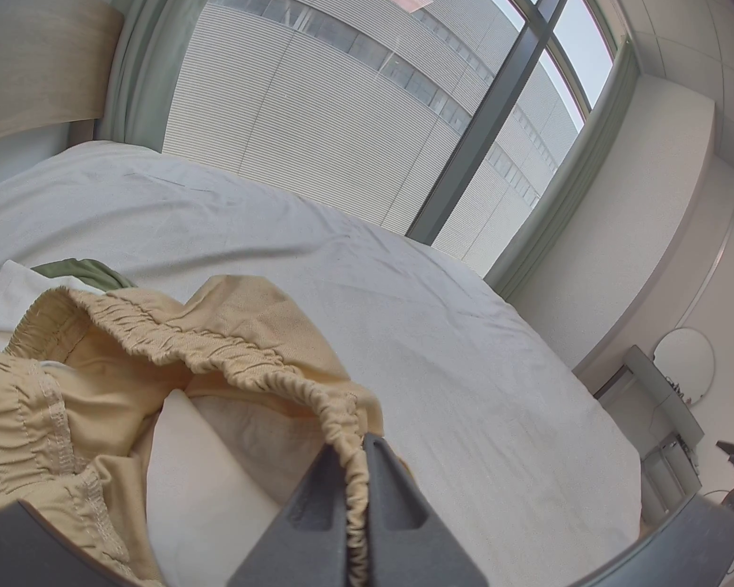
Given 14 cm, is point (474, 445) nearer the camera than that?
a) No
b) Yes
a
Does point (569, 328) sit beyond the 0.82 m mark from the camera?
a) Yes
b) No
a
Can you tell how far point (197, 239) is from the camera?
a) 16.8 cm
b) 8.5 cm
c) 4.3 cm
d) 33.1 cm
d
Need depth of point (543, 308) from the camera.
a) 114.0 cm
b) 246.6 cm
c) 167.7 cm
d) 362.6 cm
c
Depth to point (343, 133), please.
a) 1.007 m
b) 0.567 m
a
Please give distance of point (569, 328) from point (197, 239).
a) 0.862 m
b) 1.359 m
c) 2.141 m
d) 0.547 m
c
